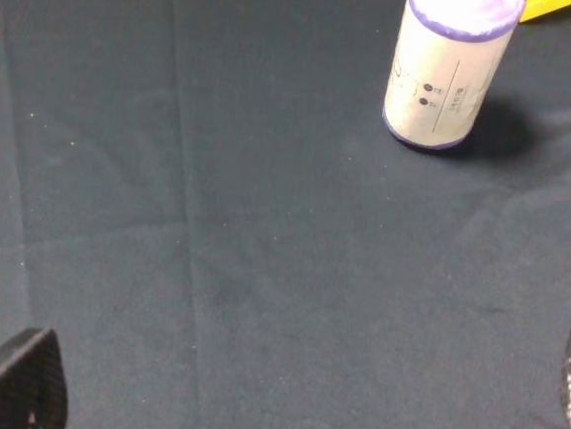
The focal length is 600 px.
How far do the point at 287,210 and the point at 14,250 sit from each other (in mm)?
177

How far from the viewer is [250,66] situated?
1.542 feet

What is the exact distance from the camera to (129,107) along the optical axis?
1.469 ft

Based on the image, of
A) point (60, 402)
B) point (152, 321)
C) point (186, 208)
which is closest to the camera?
point (60, 402)

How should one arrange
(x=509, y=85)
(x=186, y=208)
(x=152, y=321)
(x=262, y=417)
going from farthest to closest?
(x=509, y=85), (x=186, y=208), (x=152, y=321), (x=262, y=417)

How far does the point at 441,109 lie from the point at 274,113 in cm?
12.4

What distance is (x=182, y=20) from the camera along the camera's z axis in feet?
1.624

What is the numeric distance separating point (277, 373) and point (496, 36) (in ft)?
0.745

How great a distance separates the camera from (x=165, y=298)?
372 mm

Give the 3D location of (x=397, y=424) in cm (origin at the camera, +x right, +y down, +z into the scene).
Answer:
(6.2, 11.6, 33.6)

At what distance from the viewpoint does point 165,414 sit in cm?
33.7

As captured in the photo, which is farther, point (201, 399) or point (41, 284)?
point (41, 284)

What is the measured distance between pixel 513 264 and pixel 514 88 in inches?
5.92

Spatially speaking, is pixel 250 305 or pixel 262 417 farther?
pixel 250 305

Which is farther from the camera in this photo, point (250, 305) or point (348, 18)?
point (348, 18)

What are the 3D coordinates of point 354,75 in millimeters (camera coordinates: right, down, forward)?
(54, -107, 466)

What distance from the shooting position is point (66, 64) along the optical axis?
468 millimetres

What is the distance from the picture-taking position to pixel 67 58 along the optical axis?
0.471m

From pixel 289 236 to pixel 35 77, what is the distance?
236 millimetres

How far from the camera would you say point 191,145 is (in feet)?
1.413

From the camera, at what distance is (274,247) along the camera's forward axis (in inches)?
15.36

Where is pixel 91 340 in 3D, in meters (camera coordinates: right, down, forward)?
(-0.114, 0.074, 0.358)

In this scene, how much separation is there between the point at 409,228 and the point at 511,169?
0.089 metres
